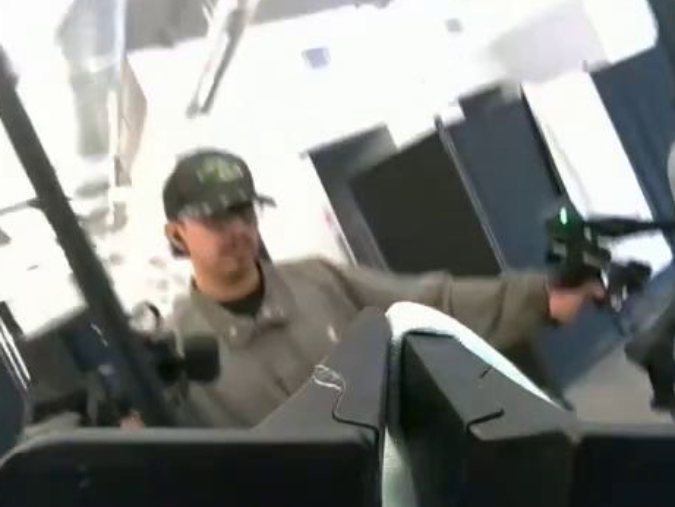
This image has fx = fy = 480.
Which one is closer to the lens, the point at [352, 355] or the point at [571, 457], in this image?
point at [571, 457]
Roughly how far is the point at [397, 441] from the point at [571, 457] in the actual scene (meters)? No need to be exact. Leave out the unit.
0.05
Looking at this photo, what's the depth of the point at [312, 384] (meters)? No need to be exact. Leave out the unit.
0.07
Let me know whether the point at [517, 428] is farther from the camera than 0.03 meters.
yes
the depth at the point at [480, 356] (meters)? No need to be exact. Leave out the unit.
0.08
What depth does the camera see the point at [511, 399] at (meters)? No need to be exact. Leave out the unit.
0.06
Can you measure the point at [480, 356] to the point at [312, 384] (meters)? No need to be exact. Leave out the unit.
0.03
